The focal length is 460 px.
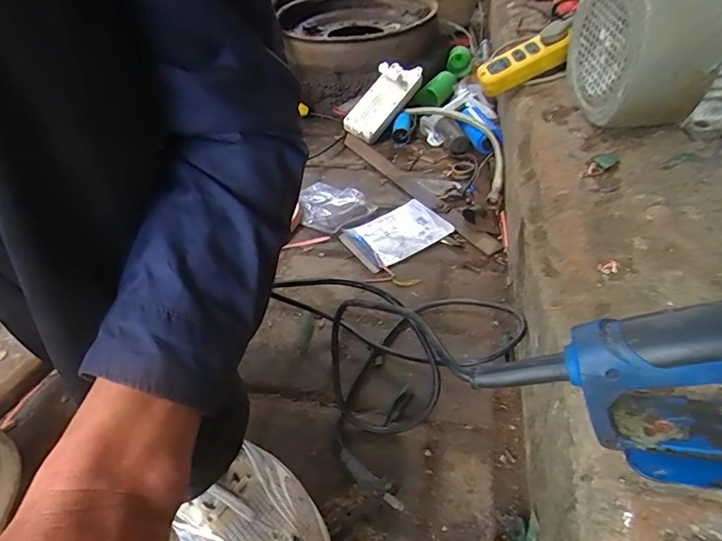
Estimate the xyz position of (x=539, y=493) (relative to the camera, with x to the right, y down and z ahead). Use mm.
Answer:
(155, 194, 401)

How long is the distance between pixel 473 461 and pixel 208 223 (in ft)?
1.188

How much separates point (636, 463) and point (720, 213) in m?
0.306

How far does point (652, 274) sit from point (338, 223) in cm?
46.0

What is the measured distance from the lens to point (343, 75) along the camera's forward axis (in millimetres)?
1075

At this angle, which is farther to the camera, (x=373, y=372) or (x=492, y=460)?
(x=373, y=372)

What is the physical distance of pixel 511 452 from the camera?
1.528ft

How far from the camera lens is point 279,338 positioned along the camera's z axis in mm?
594

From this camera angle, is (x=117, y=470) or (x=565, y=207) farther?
(x=565, y=207)

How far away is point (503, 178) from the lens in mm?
770

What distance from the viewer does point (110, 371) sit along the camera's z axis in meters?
0.211

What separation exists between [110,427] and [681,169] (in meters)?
0.593

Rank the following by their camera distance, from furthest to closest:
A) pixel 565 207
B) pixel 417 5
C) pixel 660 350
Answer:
pixel 417 5, pixel 565 207, pixel 660 350

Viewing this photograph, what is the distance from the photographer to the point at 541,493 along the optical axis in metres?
0.396

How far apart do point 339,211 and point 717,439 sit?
0.582 m

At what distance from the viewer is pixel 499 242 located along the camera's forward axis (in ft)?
2.290

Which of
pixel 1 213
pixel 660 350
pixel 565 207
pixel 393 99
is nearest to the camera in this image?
pixel 1 213

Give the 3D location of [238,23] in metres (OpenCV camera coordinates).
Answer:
(-0.062, -0.125, 0.235)

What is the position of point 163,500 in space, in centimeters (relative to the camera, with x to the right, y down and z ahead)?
(-8.9, 10.3, 20.7)

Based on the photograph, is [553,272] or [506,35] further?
[506,35]

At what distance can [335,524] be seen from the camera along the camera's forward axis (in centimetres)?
42.7

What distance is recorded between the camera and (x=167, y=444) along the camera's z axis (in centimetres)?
21.5

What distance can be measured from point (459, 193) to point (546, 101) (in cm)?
19.3
